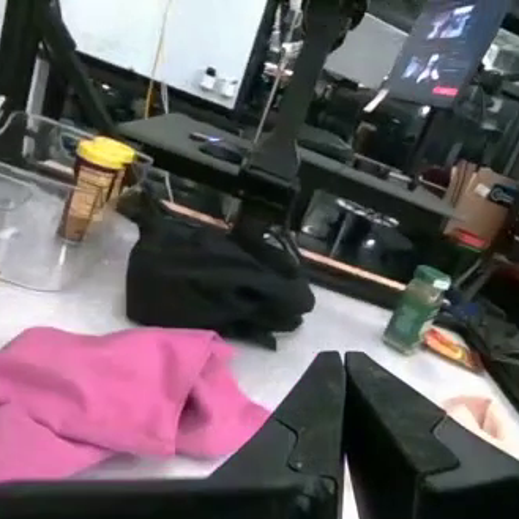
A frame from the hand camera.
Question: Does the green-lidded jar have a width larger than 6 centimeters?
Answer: No.

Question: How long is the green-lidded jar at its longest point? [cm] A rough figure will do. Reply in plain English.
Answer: Maybe 11 centimeters.

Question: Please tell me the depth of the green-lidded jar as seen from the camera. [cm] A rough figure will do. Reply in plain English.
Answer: The green-lidded jar sits about 62 centimeters away.

